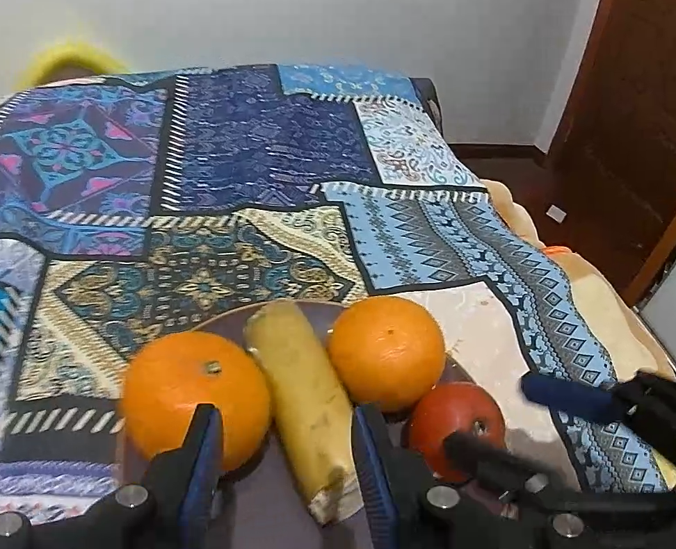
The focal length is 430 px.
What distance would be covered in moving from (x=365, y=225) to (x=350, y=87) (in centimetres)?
23.2

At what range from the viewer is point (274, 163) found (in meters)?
0.387

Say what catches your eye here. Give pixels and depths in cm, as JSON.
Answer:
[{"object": "banana", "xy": [305, 408], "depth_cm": 18.2}, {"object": "patchwork cloth", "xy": [220, 165], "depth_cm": 38.3}]

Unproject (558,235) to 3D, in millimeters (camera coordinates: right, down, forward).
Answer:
(914, -171, 1601)

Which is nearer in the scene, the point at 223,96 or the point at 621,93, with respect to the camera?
the point at 223,96

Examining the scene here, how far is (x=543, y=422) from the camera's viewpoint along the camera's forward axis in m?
0.243

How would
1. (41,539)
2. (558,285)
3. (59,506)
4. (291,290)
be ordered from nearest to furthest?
(41,539), (59,506), (291,290), (558,285)

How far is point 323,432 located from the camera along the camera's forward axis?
0.572ft

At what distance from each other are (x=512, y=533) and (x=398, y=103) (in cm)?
49.6

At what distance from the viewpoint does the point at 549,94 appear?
73.11 inches

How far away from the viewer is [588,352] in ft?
0.956

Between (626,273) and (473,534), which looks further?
(626,273)

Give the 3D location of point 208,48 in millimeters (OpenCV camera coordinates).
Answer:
(-354, -664, 1077)

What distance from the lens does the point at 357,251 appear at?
1.113ft

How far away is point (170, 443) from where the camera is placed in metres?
0.148

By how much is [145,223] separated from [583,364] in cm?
35.9

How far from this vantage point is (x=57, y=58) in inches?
33.28

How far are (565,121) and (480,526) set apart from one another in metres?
2.250
